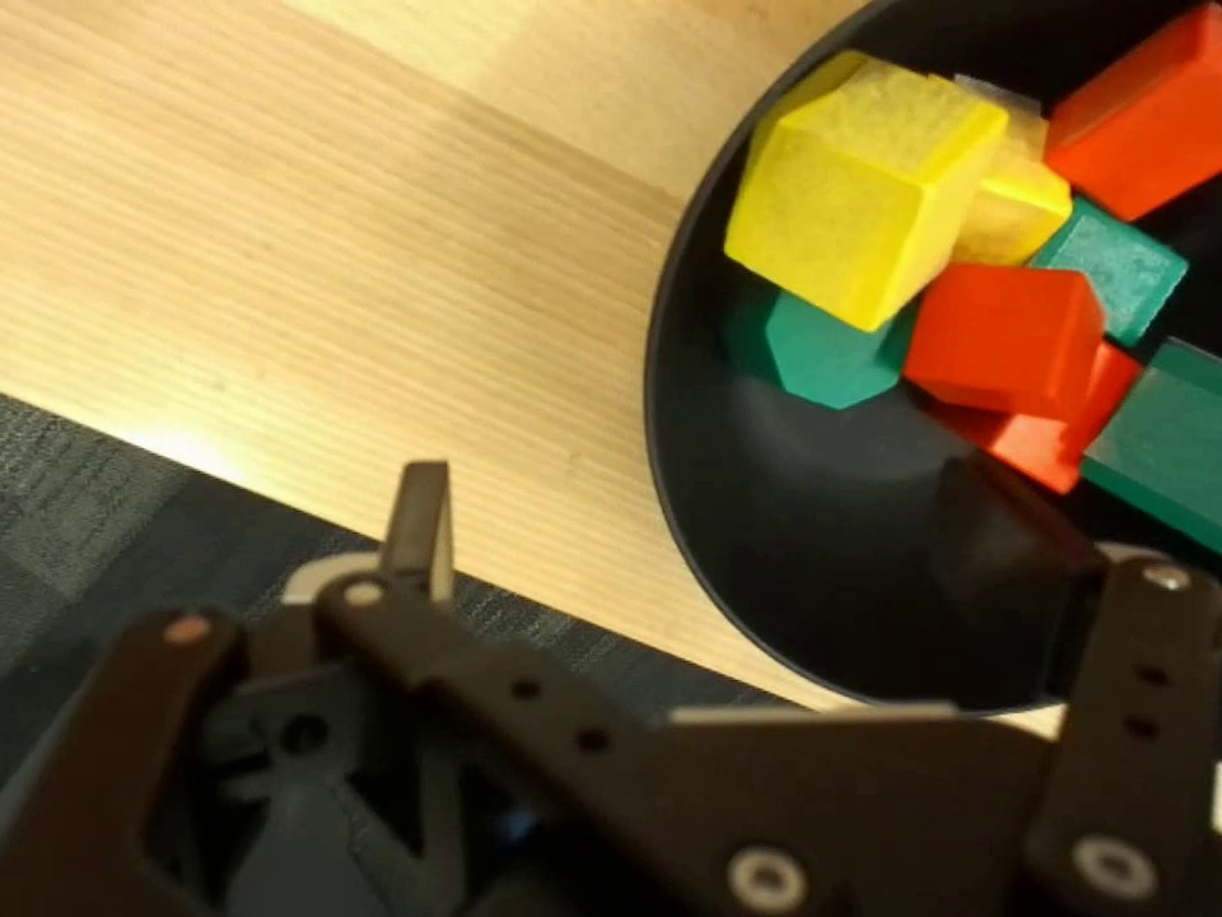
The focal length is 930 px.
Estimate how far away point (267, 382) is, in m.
0.268
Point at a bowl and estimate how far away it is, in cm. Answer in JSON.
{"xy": [791, 479], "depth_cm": 26.1}
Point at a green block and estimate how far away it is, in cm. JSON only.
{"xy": [1221, 450], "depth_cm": 20.7}
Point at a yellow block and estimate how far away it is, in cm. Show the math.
Pixel: (871, 150)
Edges: (806, 300), (907, 70)
Apparent span = √((907 − 806)² + (300 − 70)²) = 251 px
Physical span ≈ 4.8 cm
Distance = focal length × physical span / apparent span = 930 × 4.8 / 251 = 17.8 cm
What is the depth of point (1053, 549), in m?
0.130
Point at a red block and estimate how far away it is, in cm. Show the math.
Pixel: (1188, 106)
Edges: (1127, 54), (1213, 175)
Apparent span = √((1213 − 1127)² + (175 − 54)²) = 148 px
Physical span ≈ 3.2 cm
Distance = focal length × physical span / apparent span = 930 × 3.2 / 148 = 20.1 cm
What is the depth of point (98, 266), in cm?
26.0
